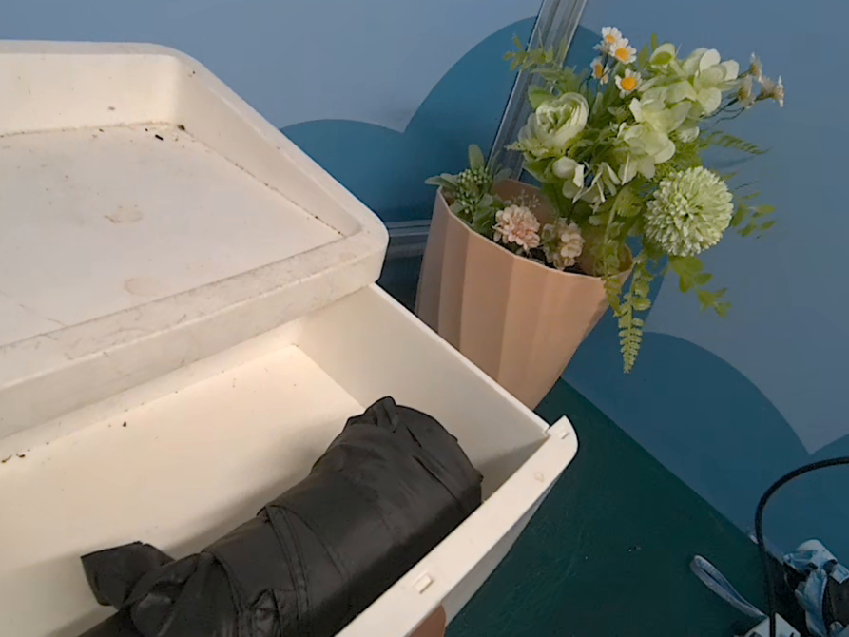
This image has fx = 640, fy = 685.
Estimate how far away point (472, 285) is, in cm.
55.9
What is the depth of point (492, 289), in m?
0.551
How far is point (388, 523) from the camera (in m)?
0.252
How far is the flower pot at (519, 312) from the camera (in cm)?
57.7
